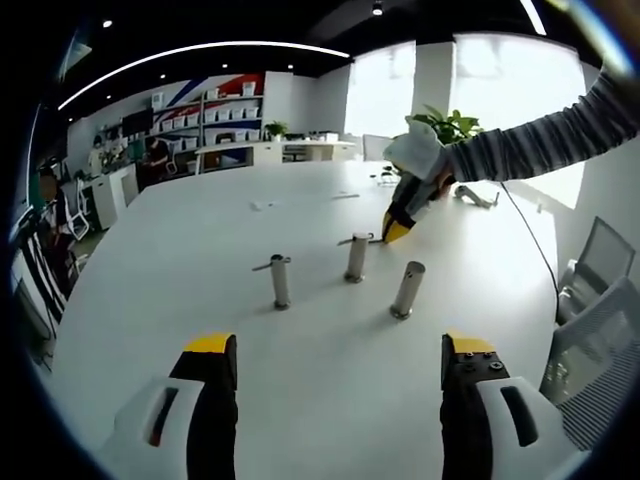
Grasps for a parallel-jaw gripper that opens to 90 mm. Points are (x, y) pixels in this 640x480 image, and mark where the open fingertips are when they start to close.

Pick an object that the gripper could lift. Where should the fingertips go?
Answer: [[341, 254], [370, 265]]

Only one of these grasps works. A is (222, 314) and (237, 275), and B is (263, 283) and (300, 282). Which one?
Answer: B

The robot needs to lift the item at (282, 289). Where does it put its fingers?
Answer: [[254, 279], [309, 286]]

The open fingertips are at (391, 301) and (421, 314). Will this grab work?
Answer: No

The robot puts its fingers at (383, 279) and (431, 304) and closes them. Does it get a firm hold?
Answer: Yes

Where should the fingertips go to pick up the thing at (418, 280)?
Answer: [[390, 295], [423, 282]]

